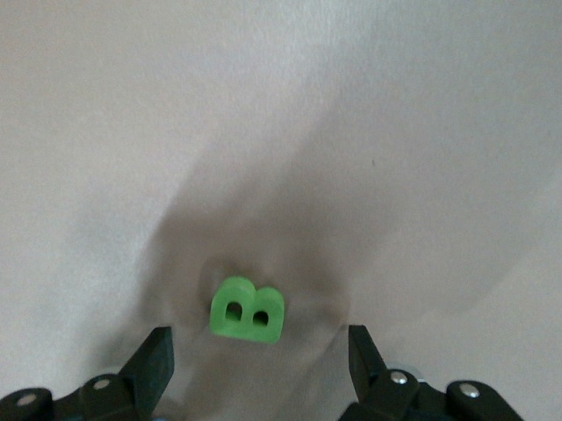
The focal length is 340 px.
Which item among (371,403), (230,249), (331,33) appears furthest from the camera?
(230,249)

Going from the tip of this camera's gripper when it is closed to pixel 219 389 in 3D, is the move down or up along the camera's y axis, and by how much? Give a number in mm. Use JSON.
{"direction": "down", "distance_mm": 24}

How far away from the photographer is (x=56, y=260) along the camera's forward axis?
14.3cm

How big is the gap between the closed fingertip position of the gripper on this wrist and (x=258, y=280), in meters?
0.036

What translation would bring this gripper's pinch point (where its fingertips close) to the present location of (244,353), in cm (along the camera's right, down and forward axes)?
(-0.7, 0.5, -1.0)

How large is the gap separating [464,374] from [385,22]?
15.6 centimetres

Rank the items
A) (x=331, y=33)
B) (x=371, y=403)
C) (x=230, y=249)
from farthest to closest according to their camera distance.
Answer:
(x=230, y=249) > (x=331, y=33) > (x=371, y=403)

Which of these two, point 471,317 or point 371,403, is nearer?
point 371,403

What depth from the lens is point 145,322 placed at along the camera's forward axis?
0.151 metres

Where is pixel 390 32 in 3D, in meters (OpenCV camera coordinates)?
(0.038, -0.065, 0.121)

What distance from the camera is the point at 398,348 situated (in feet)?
0.504

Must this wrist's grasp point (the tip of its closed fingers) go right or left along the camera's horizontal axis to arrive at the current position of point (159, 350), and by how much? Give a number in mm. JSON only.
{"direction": "left", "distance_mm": 38}

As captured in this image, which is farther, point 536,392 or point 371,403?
point 536,392

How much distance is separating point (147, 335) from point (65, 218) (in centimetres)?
6.2

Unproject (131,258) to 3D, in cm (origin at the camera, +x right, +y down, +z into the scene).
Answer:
(-6.4, 2.0, 14.3)

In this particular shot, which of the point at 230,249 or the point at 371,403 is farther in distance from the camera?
the point at 230,249

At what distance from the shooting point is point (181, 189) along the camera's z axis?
0.135 m

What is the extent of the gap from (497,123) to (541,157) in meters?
0.023

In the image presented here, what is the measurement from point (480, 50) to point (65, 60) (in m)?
0.152

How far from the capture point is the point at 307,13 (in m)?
0.119

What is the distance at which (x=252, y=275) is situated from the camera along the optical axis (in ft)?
0.474

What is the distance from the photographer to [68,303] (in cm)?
14.9

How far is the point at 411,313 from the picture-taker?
149mm

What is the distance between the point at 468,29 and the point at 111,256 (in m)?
0.164

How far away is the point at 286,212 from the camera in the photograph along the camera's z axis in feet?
0.452

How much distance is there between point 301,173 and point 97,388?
0.100 m

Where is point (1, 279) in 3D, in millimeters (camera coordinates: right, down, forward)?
(-122, 29, 145)
